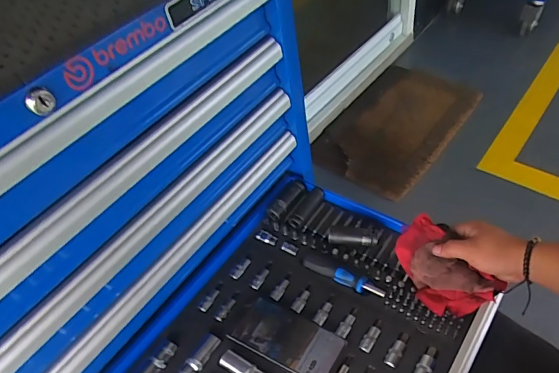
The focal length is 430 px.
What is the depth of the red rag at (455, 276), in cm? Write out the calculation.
Edges: (403, 231), (480, 307)
Physical size across the view ≈ 15.0 cm
Size in pixels = √((480 - 403)² + (307 - 231)²) = 108 px
Distance from the camera = focal length × physical size / size in pixels = 430 × 15.0 / 108 = 59.7 cm
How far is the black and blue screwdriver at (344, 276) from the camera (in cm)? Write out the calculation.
Edges: (304, 258), (385, 297)
Physical size across the view ≈ 13.8 cm
Size in pixels = √((385 - 304)² + (297 - 258)²) = 90 px
Distance from the camera = focal length × physical size / size in pixels = 430 × 13.8 / 90 = 65.9 cm
